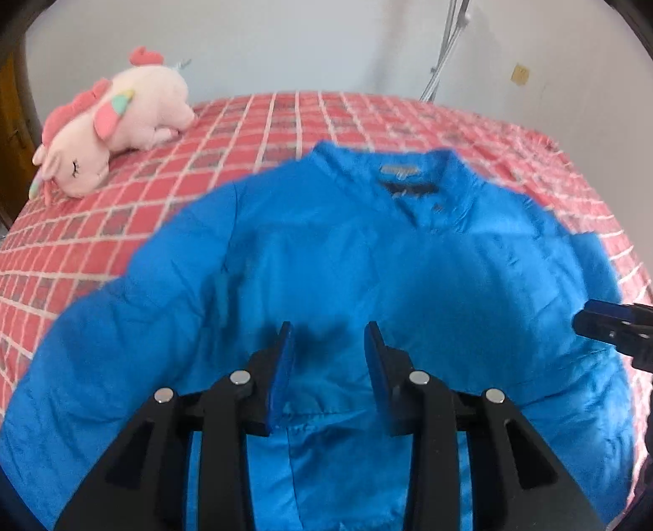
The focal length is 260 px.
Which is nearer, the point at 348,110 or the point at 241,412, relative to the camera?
the point at 241,412

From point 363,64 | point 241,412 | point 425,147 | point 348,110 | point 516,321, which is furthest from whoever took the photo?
point 363,64

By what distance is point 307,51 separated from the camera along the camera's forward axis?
0.66m

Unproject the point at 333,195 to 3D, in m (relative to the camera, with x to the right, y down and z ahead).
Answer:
(0.006, -0.059, 0.211)

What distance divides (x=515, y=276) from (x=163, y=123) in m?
0.51

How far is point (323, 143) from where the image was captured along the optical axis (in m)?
0.25

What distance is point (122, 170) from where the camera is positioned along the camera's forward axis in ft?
0.93

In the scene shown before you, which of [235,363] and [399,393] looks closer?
[399,393]

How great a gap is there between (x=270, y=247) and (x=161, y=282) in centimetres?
8.0

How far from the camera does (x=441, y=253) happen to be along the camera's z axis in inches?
6.97

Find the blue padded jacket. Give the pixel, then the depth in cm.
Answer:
(349, 265), 15.6 cm

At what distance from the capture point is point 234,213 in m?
0.19

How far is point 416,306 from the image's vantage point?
149 mm

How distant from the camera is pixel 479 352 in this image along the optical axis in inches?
5.24

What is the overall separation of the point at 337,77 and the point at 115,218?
864 millimetres

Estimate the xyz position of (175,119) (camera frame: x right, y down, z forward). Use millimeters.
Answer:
(-253, -245, 326)

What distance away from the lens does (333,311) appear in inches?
5.51

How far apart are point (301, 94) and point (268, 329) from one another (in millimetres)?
509
